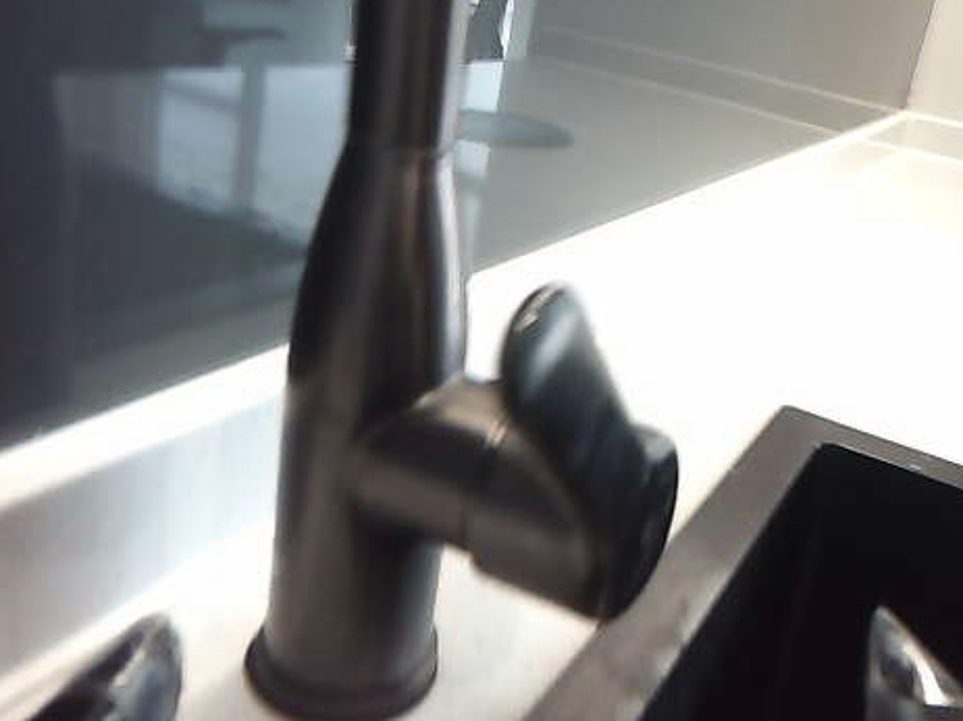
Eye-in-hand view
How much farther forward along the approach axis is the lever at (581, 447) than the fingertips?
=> 5.2 centimetres ahead.
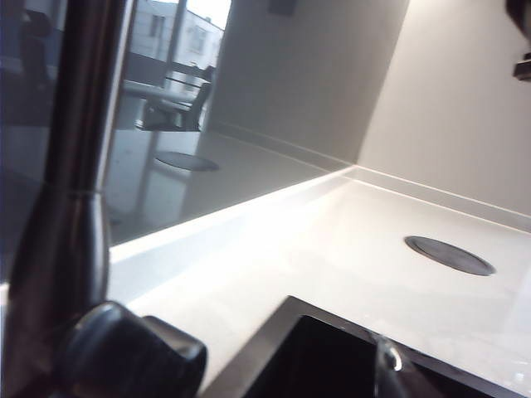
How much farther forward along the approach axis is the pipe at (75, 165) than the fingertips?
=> 7.7 centimetres ahead.
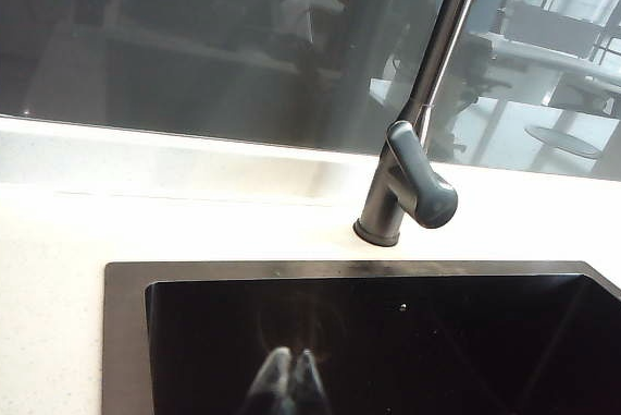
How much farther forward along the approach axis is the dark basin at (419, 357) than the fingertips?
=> 27.4 centimetres ahead.
